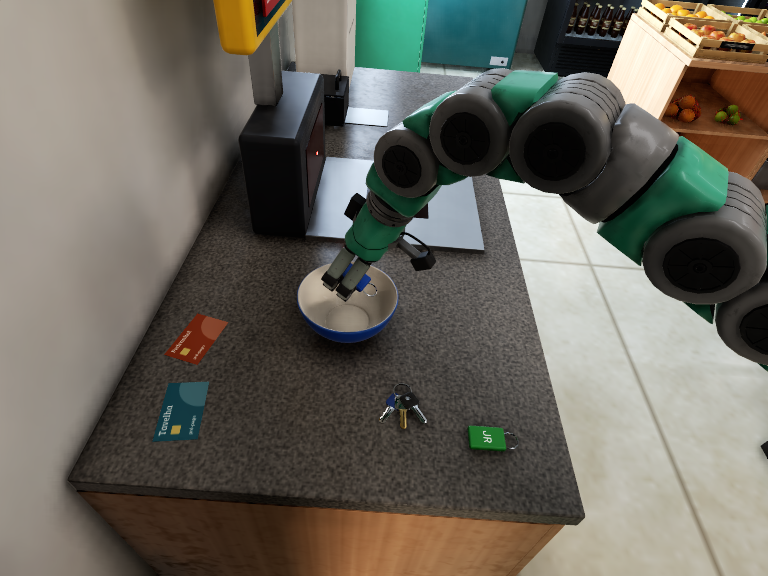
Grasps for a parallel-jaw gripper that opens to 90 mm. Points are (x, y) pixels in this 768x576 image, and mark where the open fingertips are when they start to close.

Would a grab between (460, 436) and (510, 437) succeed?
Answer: Yes

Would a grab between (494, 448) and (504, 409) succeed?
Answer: No

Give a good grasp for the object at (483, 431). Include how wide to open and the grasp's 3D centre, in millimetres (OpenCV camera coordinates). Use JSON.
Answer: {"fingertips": [[485, 422], [488, 459]], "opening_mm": 52, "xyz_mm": [134, 199, 603]}

